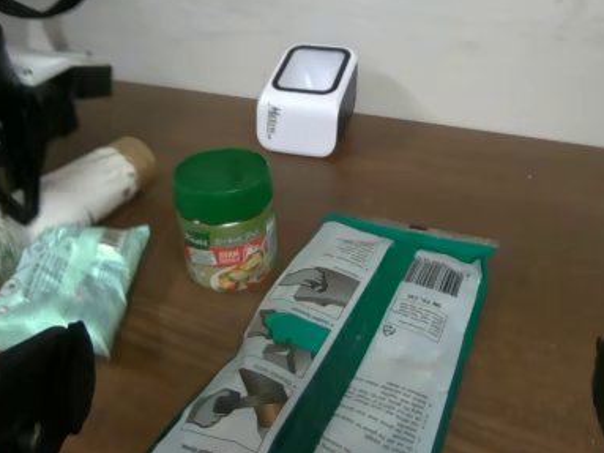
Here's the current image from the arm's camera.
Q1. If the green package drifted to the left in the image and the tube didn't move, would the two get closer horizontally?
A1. yes

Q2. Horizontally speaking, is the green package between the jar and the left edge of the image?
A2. no

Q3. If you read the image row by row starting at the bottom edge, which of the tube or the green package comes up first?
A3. the green package

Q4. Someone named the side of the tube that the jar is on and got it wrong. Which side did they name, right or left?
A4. left

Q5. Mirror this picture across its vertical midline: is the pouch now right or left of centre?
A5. right

